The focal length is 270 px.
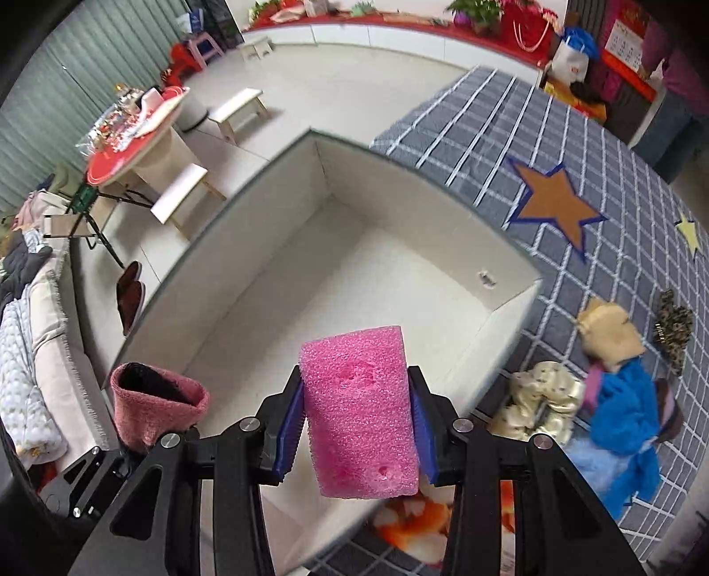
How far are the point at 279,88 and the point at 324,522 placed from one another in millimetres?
1980

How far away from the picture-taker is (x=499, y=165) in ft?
0.878

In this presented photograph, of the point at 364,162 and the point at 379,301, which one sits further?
the point at 379,301

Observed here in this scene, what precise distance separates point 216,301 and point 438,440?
0.220 metres

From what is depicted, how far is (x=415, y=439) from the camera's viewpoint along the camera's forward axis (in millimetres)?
91

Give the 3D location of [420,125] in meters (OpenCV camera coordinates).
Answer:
(0.081, -0.227, 0.290)

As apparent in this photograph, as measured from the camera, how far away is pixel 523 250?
0.144 meters

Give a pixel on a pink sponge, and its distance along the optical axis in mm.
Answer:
(360,412), 99 mm

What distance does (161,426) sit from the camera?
109 millimetres

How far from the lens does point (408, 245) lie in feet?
0.815

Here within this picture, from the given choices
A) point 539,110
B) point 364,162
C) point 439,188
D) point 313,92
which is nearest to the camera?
point 439,188

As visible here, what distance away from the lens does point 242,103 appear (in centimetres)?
101.2

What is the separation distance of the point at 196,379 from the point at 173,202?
0.969 m

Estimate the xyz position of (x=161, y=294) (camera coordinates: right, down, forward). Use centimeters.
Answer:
(-14.2, -0.7, 16.1)

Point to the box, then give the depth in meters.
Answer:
[248, 195], 0.179 meters

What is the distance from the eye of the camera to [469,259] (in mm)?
198

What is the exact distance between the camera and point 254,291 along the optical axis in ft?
0.838

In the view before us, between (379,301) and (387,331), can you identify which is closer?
(387,331)

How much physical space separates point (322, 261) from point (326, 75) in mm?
1707
